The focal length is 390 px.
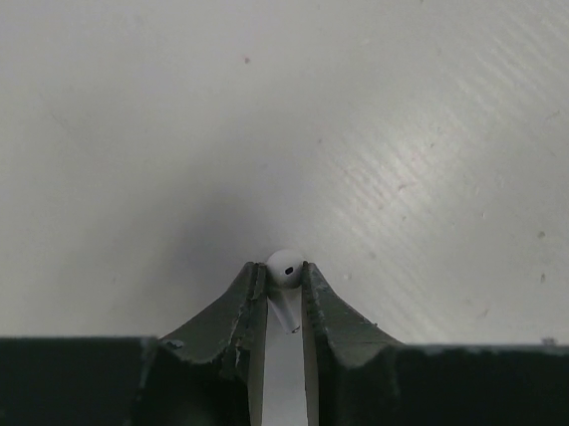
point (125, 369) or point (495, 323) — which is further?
point (495, 323)

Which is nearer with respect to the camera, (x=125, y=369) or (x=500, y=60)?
(x=125, y=369)

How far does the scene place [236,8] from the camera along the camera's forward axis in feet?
0.49

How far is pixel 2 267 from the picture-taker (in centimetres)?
15.5

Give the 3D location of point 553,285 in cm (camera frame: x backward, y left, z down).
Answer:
(-14.7, -10.3, 2.8)

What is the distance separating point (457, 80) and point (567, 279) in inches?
3.41

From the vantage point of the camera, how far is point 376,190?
14.9 cm

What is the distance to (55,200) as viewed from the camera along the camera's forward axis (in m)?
0.15

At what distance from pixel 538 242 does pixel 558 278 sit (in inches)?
0.63

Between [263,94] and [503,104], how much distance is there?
0.09 m

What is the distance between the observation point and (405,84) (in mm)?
148

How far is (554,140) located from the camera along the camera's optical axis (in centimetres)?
14.6

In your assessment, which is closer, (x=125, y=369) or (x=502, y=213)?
(x=125, y=369)

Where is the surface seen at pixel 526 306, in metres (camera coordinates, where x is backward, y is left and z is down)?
(-0.148, -0.093, 0.036)

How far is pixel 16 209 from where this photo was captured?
0.507 ft

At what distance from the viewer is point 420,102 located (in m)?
0.15

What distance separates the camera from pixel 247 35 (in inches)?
5.89

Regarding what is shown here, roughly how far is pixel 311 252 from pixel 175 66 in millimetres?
88

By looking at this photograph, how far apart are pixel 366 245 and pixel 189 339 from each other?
0.295ft

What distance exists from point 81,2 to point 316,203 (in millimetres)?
120

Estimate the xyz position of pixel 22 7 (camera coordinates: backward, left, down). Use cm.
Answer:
(-15.3, 10.2, -8.0)
